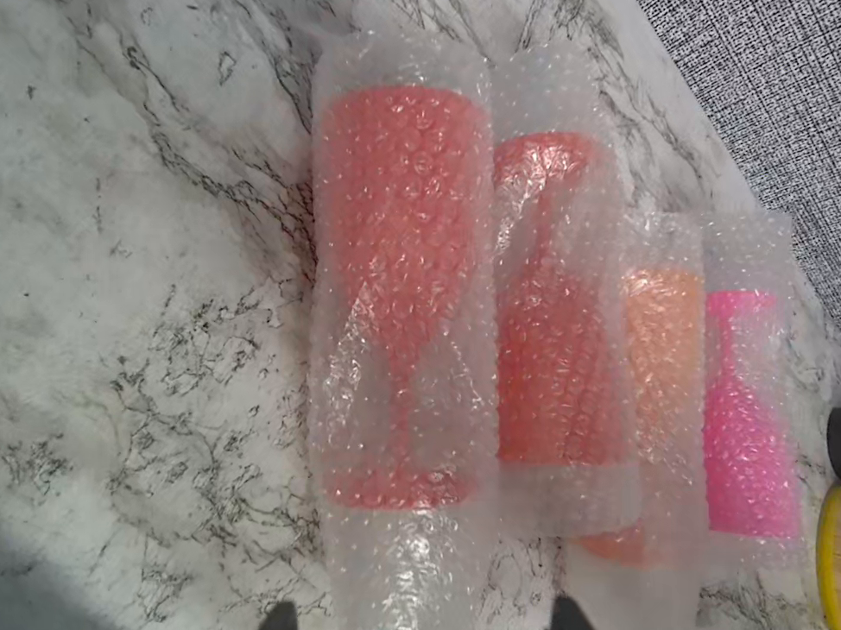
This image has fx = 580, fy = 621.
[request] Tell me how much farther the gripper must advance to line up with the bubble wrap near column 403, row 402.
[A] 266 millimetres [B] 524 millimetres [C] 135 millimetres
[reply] C
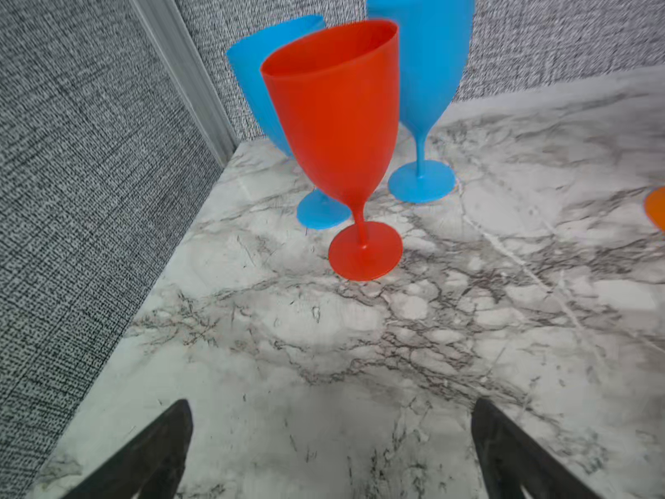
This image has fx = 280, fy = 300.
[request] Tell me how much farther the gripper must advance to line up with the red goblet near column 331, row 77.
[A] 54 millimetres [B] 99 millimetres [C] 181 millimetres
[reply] B
